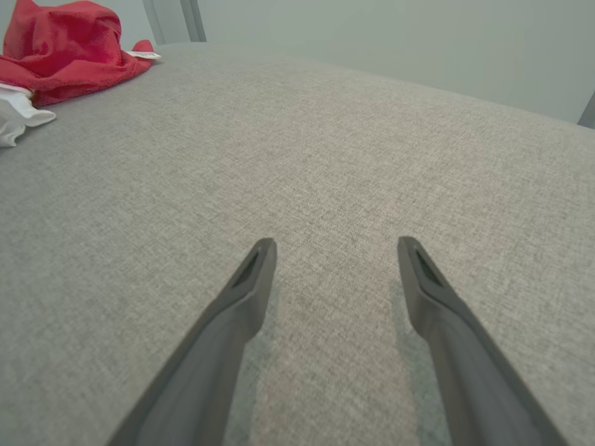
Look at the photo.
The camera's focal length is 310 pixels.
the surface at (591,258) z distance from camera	11.3 cm
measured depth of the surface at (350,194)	15.4 cm
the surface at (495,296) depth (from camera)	10.5 cm
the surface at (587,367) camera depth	8.5 cm
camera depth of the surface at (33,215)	17.0 cm
